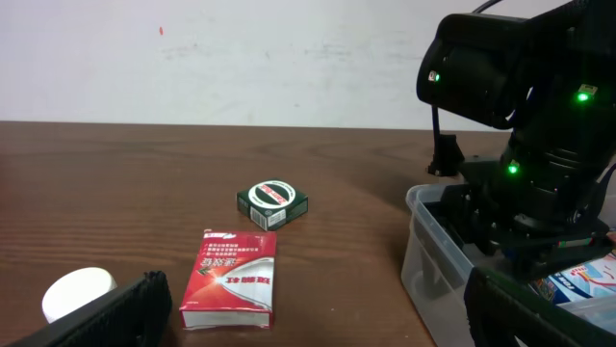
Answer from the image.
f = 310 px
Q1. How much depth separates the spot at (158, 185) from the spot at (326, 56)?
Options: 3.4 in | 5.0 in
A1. 5.0 in

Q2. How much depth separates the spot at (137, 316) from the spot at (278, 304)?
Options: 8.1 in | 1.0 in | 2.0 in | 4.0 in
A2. 8.1 in

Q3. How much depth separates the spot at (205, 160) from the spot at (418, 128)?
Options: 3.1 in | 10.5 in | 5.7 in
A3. 5.7 in

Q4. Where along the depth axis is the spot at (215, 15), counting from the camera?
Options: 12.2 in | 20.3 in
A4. 20.3 in

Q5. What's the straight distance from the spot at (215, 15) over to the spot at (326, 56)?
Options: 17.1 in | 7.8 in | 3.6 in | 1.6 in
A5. 7.8 in

